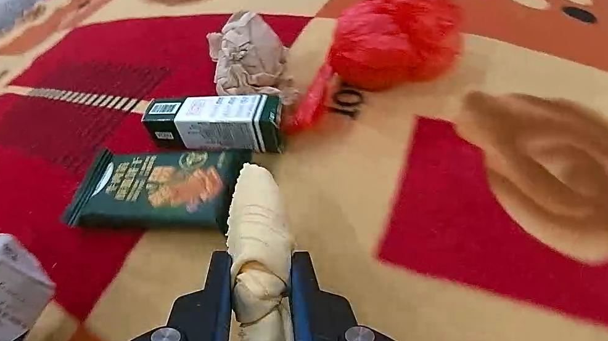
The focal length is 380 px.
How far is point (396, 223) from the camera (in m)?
0.15
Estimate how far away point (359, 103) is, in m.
0.20
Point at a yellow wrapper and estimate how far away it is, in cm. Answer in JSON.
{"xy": [259, 224], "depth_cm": 12.4}
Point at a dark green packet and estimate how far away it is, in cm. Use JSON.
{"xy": [163, 190], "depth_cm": 17.5}
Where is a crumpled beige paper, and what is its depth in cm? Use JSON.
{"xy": [250, 58], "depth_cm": 20.1}
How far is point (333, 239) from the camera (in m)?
0.15
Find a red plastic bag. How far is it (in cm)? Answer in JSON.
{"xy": [394, 33], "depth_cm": 17.5}
